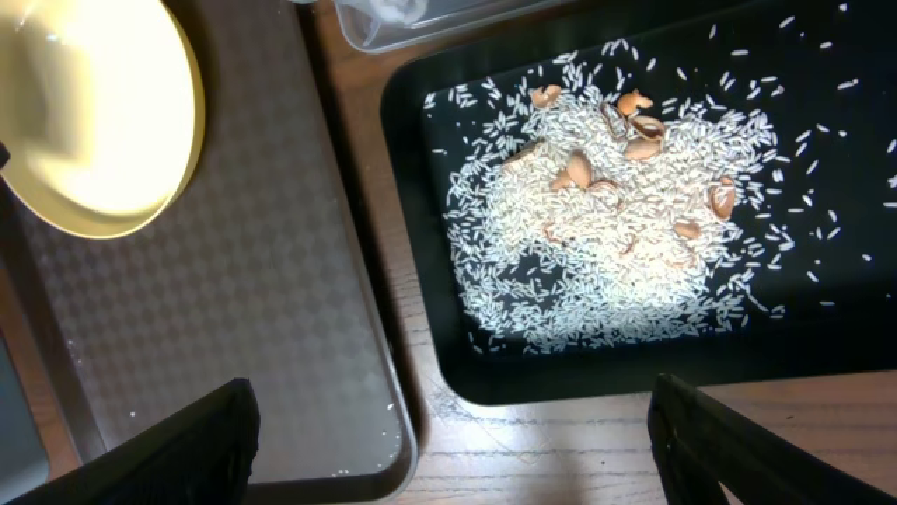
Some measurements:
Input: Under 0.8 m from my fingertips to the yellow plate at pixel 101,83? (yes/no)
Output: Yes
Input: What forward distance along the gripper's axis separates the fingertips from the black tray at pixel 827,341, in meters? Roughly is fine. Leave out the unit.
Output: 0.12
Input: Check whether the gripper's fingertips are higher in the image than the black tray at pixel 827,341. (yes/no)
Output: No
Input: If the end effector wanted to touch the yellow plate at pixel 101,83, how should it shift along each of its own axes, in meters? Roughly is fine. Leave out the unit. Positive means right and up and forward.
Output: -0.24, 0.05, 0.26
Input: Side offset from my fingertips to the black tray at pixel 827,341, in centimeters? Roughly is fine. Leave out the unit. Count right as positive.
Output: 19
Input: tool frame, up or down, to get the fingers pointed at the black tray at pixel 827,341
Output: down
